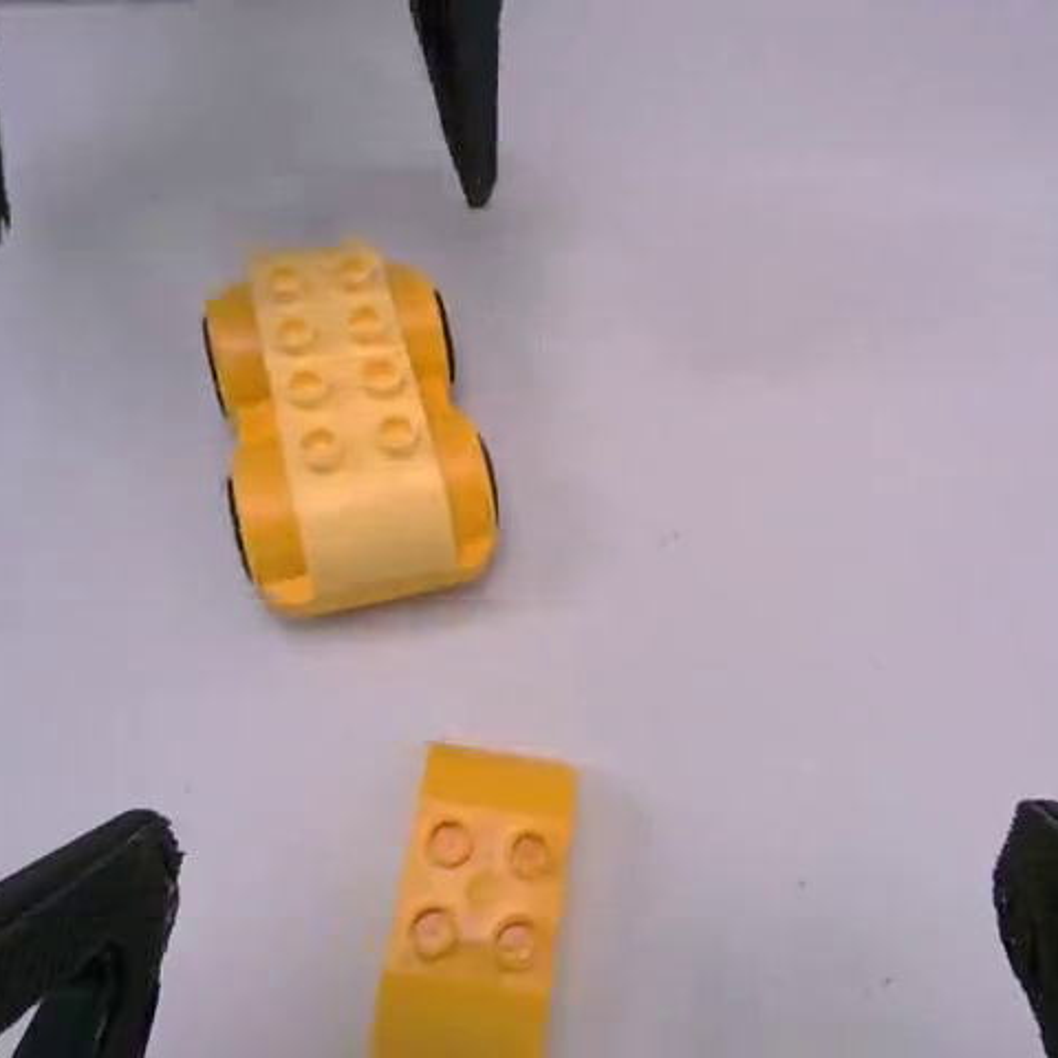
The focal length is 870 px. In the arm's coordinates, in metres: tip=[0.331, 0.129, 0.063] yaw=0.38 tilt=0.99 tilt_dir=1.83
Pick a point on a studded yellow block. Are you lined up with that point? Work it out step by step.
Studded yellow block: at (466, 981)
Where the gripper would land, going straight down: (522, 932)
Gap right in the image: about -0.010 m
Gap up in the image: about -0.009 m
Image right, in the arm's axes = (cos(yaw), sin(yaw)) = (cos(0.38), sin(0.38)) = (0.929, 0.371)
Image up, in the arm's axes = (-sin(yaw), cos(yaw)) = (-0.371, 0.929)
Move = gap right * image right + gap up * image up = -0.010 * (0.929, 0.371) + (-0.009) * (-0.371, 0.929) = (-0.006, -0.012) m
Goal = tip + move = (0.331, 0.129) + (-0.006, -0.012) = (0.325, 0.117) m
Distance to move = sqrt((-0.006)^2 + (-0.012)^2) = 0.013 m
Lined up (within 0.02 m)? 0.013 < 0.02, so yes
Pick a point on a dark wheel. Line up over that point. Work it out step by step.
Dark wheel: at (236, 519)
Where the gripper would land, going straight down: (522, 932)
Gap right in the image: about -0.068 m
Gap up in the image: about 0.084 m
Image right, in the arm's axes = (cos(yaw), sin(yaw)) = (cos(0.38), sin(0.38)) = (0.929, 0.371)
Image up, in the arm's axes = (-sin(yaw), cos(yaw)) = (-0.371, 0.929)
Move = gap right * image right + gap up * image up = -0.068 * (0.929, 0.371) + 0.084 * (-0.371, 0.929) = (-0.094, 0.053) m
Goal = tip + move = (0.331, 0.129) + (-0.094, 0.053) = (0.237, 0.182) m
Distance to move = sqrt((-0.094)^2 + 0.053^2) = 0.108 m
Lined up already (within 0.02 m)? 0.108 >= 0.02, so no
